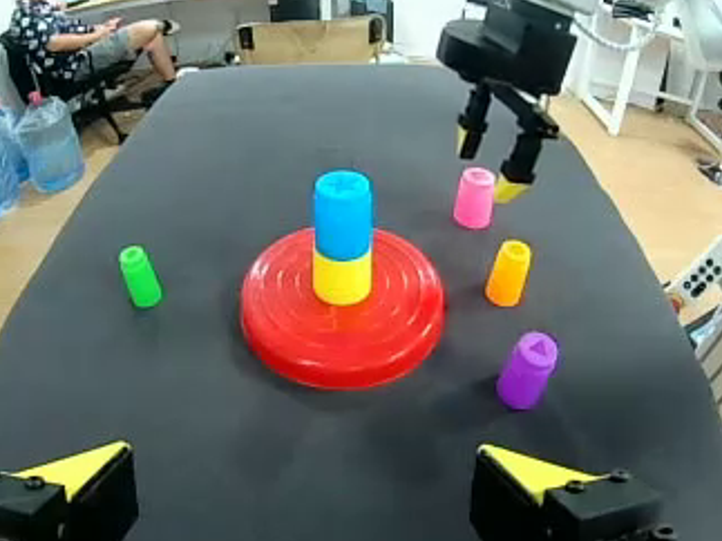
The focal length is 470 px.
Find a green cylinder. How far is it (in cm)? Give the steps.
Location: (141, 287)
Opposite edges: (127, 247), (151, 305)
Apparent span = √((151 - 127)² + (305 - 247)²) = 63 px
Physical span ≈ 5.6 cm
Depth = focal length × physical span / apparent span = 470 × 5.6 / 63 = 41.8 cm
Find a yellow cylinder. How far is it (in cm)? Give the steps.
Location: (340, 280)
Opposite edges: (314, 278), (369, 278)
Apparent span = 369 - 314 = 55 px
Physical span ≈ 4.3 cm
Depth = focal length × physical span / apparent span = 470 × 4.3 / 55 = 36.7 cm
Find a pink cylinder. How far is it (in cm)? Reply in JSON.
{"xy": [475, 186], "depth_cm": 44.5}
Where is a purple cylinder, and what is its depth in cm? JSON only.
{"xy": [530, 365], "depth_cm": 28.9}
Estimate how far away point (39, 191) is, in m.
1.87
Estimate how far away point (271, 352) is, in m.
0.35
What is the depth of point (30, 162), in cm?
174.1
